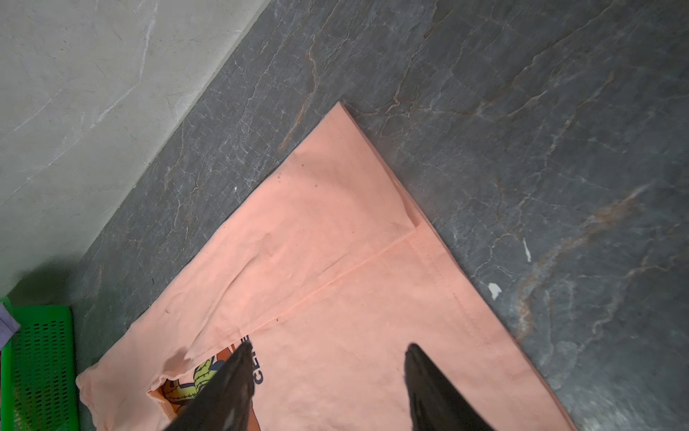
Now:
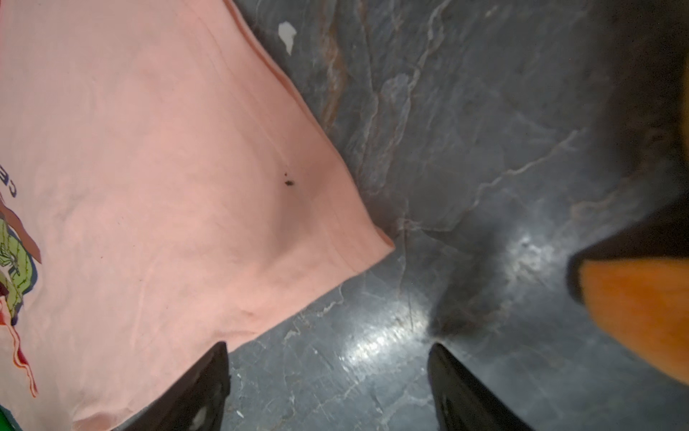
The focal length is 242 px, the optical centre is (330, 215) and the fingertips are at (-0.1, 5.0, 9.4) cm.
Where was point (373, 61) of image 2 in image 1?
[553, 328]
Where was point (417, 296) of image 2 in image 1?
out of view
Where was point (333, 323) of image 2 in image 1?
out of view
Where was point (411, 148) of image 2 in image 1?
[575, 384]
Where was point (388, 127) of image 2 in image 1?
[558, 365]
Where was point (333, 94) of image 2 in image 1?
[521, 332]
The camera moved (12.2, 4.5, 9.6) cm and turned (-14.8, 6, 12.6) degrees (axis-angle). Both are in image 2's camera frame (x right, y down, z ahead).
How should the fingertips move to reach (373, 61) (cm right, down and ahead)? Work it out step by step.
Match in image 1: (553, 328)
Lens distortion: small, but non-square pixels can throw off triangulation
Estimated depth ≈ 8.7 cm
Right of the camera ≈ 1.6 cm
Down from the camera ≈ -5.2 cm
From the fingertips = (right, down, depth) − fingertips = (1.6, -5.2, 8.7) − (-0.1, 5.0, 9.4) = (1.7, -10.2, -0.7) cm
Between the fingers? no
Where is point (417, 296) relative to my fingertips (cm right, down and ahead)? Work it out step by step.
Match in image 1: out of view, so can't triangulate
Estimated depth ≈ 10.2 cm
Right of the camera ≈ 3.7 cm
Down from the camera ≈ 3.2 cm
From the fingertips = (right, down, depth) − fingertips = (3.7, 3.2, 10.2) − (-0.1, 5.0, 9.4) = (3.8, -1.8, 0.8) cm
Between the fingers? maybe
